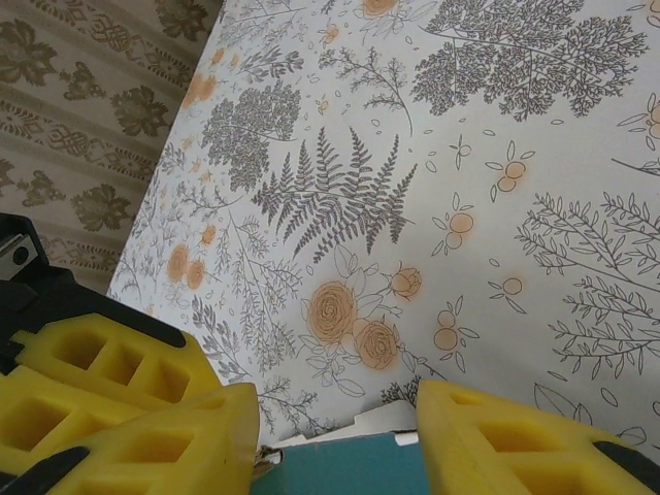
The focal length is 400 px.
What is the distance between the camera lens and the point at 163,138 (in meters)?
0.570

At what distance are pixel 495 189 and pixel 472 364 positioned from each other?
89 mm

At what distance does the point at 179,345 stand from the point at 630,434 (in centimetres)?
16.5

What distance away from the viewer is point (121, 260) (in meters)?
0.507

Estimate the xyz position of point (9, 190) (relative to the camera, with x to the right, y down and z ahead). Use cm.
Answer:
(-38.7, -6.8, 47.7)

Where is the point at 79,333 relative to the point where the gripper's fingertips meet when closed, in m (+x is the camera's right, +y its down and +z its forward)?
(-0.069, -0.013, 0.013)

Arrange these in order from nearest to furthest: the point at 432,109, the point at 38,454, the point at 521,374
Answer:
the point at 38,454 < the point at 521,374 < the point at 432,109

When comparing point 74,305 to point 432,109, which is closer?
point 74,305

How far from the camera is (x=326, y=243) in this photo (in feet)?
0.906

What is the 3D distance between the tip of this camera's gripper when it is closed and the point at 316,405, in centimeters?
16.9

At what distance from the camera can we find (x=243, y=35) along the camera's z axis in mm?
429

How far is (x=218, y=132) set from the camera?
41.5 centimetres

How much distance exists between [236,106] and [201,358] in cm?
33.9

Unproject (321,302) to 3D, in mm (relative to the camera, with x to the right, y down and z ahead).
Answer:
(-8, 37, 267)

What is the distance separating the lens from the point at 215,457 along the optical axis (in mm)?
63

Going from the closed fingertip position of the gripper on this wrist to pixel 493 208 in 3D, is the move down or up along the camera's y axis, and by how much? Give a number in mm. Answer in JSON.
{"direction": "up", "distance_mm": 55}

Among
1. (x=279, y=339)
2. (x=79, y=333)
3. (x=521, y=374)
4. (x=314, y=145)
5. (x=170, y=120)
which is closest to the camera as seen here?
(x=79, y=333)

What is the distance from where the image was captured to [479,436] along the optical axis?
6.6 centimetres

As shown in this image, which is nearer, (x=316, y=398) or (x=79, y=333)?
(x=79, y=333)

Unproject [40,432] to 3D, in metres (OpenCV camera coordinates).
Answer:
(-0.066, 0.042, 0.090)

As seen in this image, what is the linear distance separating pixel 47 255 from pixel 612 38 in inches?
24.38

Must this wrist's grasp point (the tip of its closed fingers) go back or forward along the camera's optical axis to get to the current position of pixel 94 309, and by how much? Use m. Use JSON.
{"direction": "forward", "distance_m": 0.019}

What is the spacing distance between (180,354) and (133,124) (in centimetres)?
51.8

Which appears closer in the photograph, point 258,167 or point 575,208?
point 575,208

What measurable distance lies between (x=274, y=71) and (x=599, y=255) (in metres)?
0.310

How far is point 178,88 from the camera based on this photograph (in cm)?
55.9

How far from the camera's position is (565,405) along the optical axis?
6.48 inches
